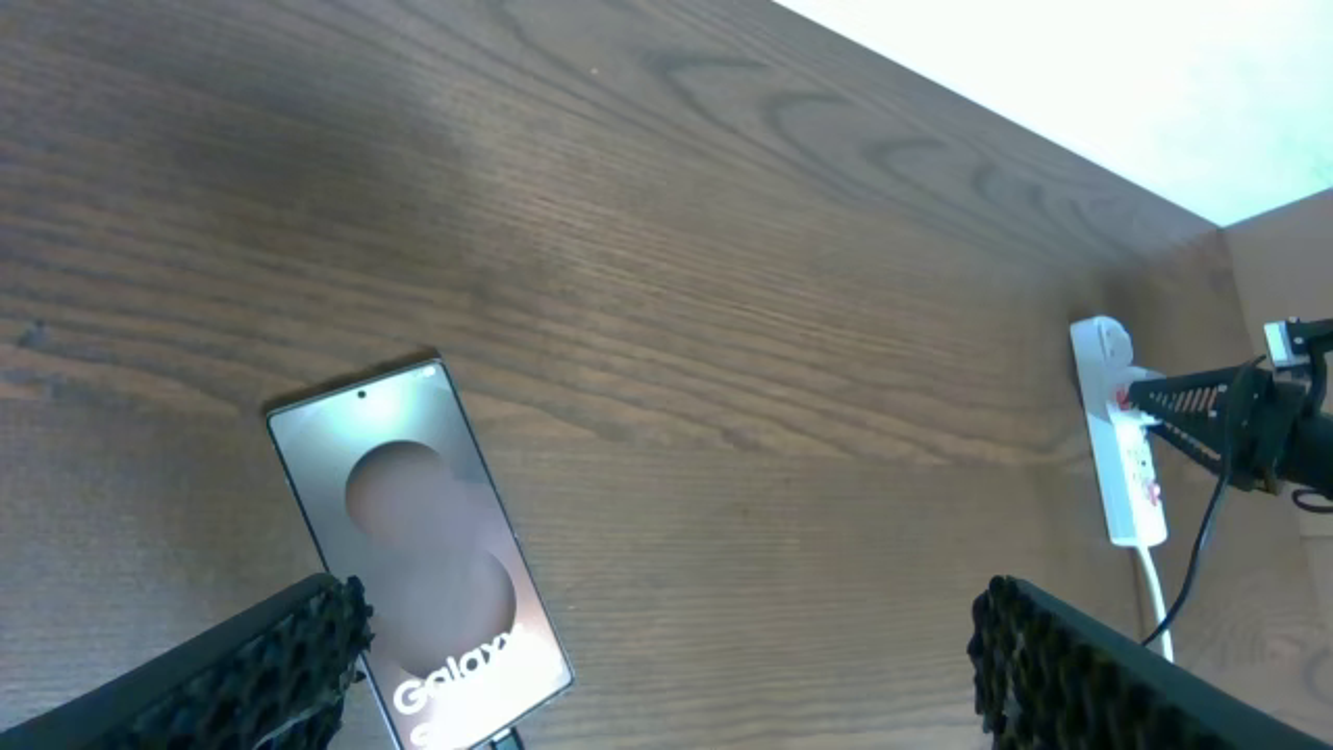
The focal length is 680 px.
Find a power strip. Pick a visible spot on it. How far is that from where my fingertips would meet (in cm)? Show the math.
Where the fingertips would meet: pixel (665, 615), depth ≈ 9.5 cm
Power strip: pixel (1104, 351), depth ≈ 60.7 cm
Ahead = object depth - fingertip depth = 60.7 - 9.5 = 51.2 cm
Right of the fingertips ≈ 39.2 cm
Down from the fingertips ≈ -5.7 cm
Distance = √(ahead² + right² + down²) = √(51.2² + 39.2² + (-5.7)²) = 64.7 cm
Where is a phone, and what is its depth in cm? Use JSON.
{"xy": [390, 482], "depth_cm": 28.9}
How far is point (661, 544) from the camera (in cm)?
36.0
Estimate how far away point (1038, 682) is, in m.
0.086
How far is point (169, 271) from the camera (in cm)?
27.2
